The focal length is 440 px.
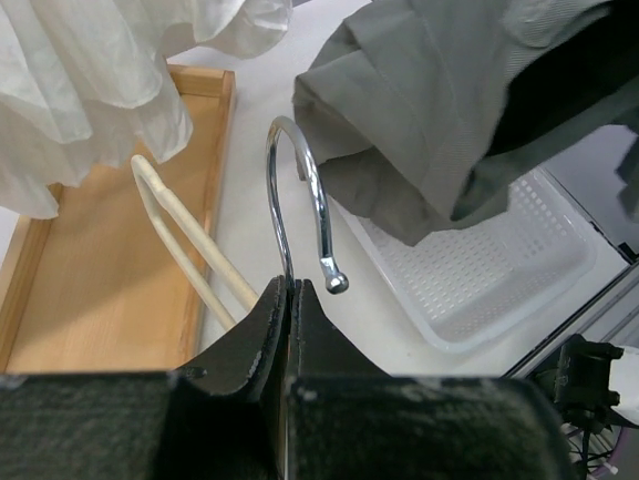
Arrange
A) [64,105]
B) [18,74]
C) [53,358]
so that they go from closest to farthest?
[18,74] → [64,105] → [53,358]

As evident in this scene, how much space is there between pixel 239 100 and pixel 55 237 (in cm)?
34.3

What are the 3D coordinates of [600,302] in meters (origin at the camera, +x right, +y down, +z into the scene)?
(0.415, 0.091, 0.645)

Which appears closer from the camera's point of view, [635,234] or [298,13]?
[635,234]

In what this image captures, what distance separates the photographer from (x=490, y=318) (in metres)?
0.516

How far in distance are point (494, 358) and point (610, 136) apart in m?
0.375

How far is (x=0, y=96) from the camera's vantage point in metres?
0.277

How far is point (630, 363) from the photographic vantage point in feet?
1.400

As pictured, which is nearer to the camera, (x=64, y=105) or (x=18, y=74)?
(x=18, y=74)

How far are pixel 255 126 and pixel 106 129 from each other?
1.033 ft

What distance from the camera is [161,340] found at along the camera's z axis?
0.539m

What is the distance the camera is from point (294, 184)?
656 millimetres

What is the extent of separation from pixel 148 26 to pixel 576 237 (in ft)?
1.779

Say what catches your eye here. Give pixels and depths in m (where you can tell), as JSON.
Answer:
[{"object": "grey skirt", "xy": [455, 89]}, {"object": "bare cream hanger", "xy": [198, 233]}, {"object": "perforated tray", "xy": [491, 265], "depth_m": 0.639}]

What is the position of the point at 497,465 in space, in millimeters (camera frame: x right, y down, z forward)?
(12, 15, 30)

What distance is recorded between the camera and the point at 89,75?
0.326 meters

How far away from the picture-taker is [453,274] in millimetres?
627

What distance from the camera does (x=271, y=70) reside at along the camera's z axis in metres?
0.739
